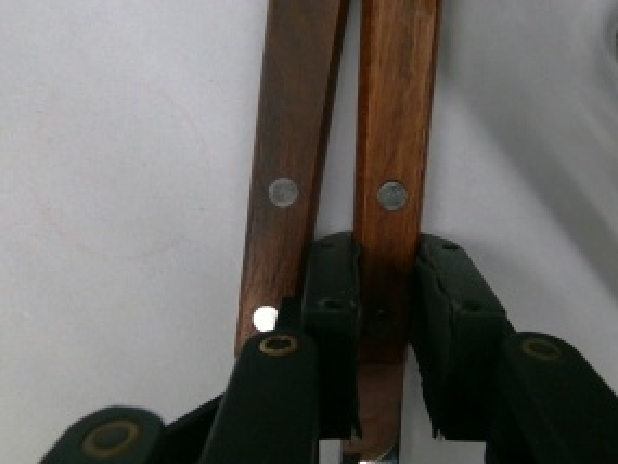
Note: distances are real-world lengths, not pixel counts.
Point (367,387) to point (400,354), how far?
0.9 cm

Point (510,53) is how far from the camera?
9.8 cm

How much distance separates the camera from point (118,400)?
11.0 cm

